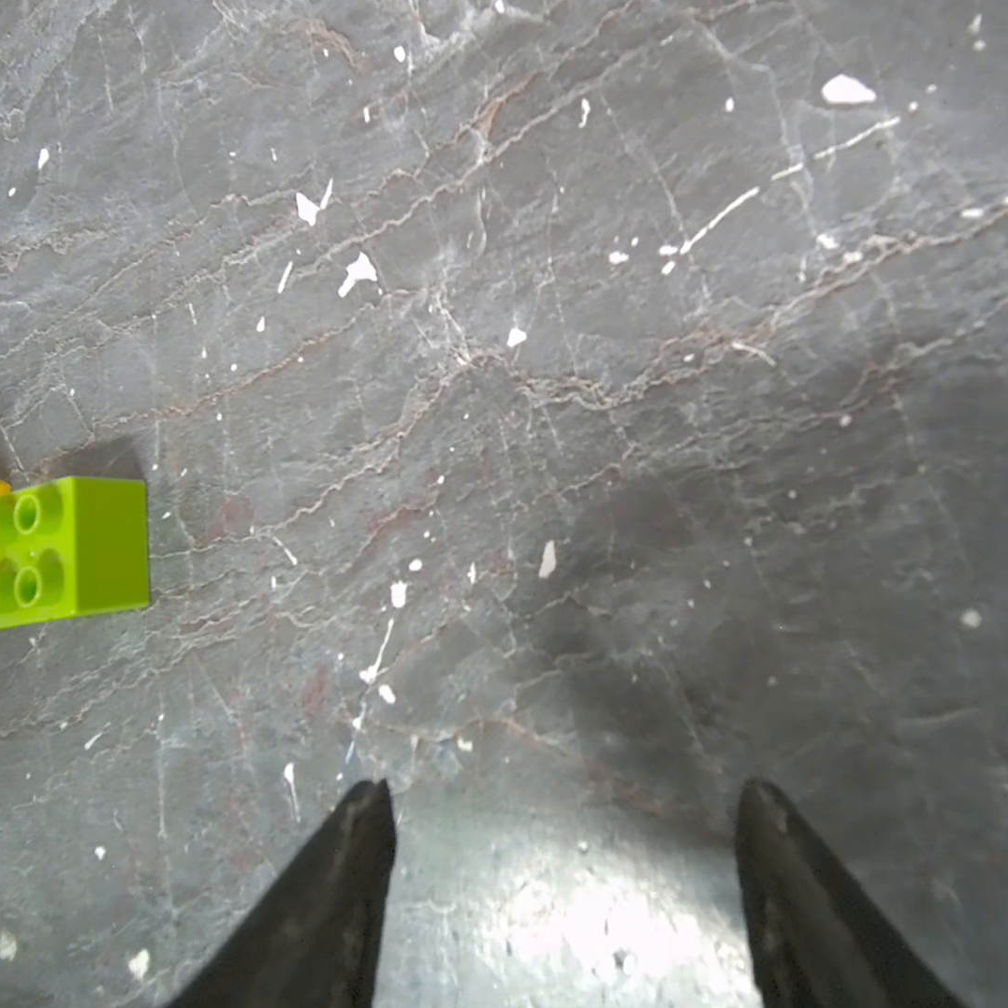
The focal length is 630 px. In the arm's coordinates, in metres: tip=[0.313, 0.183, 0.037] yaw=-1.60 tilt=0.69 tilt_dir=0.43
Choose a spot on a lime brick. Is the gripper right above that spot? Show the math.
Lime brick: at (65, 533)
Spot straight below the gripper: (624, 754)
Gap right in the image: about -0.134 m
Gap up in the image: about 0.038 m
Image right, in the arm's axes = (cos(yaw), sin(yaw)) = (cos(-1.60), sin(-1.60)) = (-0.029, -1.000)
Image up, in the arm's axes = (-sin(yaw), cos(yaw)) = (1.000, -0.029)
Move = gap right * image right + gap up * image up = -0.134 * (-0.029, -1.000) + 0.038 * (1.000, -0.029) = (0.042, 0.133) m
Target = tip + move = (0.313, 0.183) + (0.042, 0.133) = (0.355, 0.316) m
Distance to move = sqrt(0.042^2 + 0.133^2) = 0.139 m
Lined up (within 0.02 m)? 0.139 >= 0.02, so no
